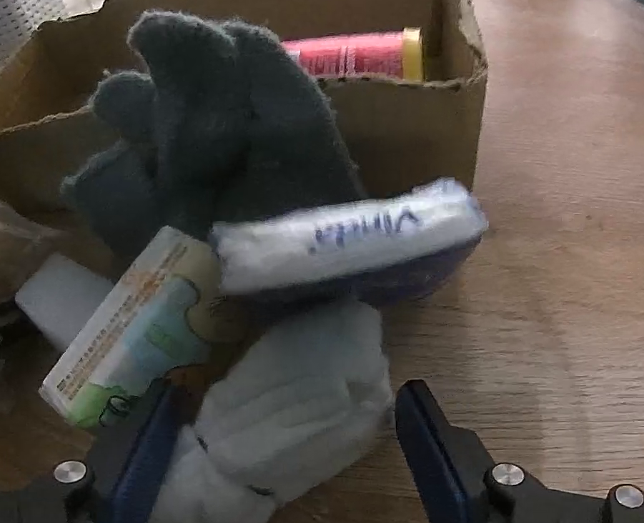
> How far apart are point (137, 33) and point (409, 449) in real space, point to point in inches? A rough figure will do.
Around 5in, point to point.
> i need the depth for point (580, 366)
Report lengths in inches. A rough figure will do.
Roughly 5in.
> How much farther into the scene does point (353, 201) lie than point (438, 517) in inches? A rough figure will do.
It's 2in farther away.
